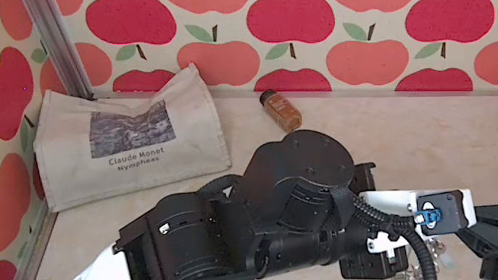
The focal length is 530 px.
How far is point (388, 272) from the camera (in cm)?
45.2
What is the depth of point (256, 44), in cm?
119.1
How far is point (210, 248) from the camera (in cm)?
37.4
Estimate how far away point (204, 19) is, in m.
1.136
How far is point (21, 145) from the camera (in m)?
1.031
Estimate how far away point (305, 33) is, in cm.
116.2
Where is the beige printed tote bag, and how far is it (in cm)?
(88, 151), 103.6 cm
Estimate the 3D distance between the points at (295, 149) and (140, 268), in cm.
13.8
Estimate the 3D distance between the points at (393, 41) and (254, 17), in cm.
31.0
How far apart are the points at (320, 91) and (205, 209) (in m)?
0.870
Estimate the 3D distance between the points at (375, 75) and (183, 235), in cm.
93.8
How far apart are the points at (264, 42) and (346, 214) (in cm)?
80.3
